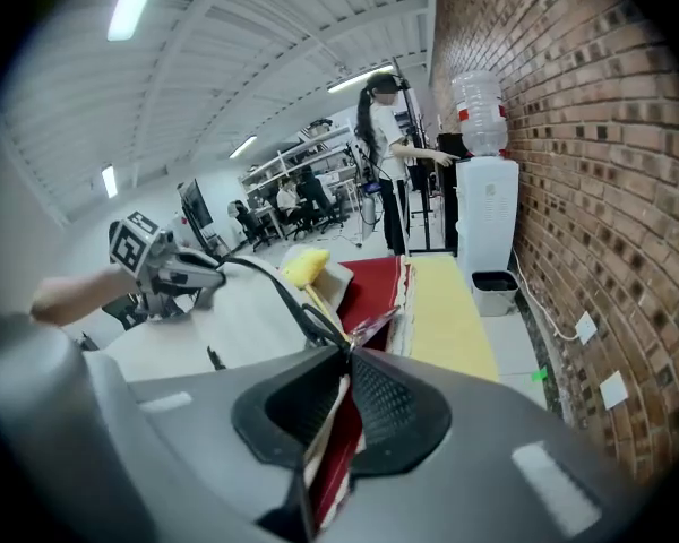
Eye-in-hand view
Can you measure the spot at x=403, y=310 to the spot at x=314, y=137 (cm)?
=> 426.4 cm
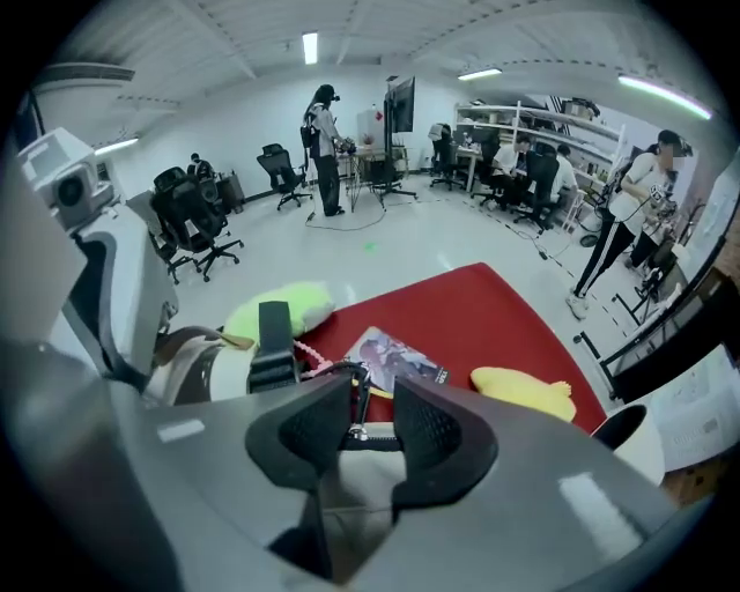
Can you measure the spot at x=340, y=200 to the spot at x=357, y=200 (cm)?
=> 29.4 cm
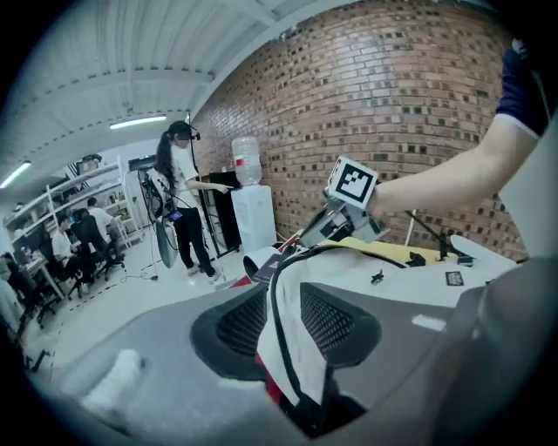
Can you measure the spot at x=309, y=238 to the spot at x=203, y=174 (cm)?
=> 310.1 cm
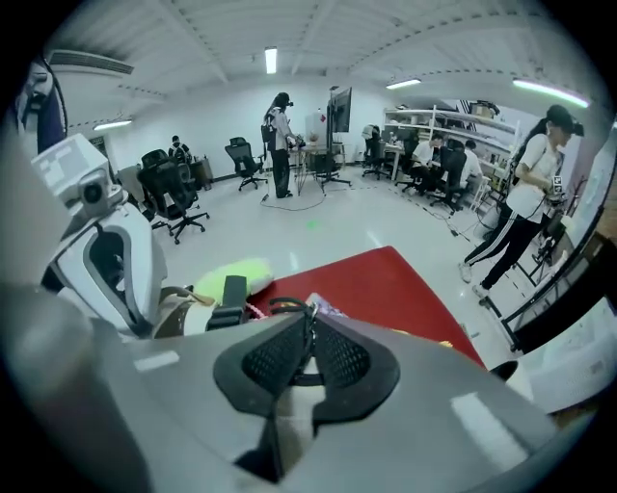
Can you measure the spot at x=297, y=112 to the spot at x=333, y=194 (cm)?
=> 288.4 cm
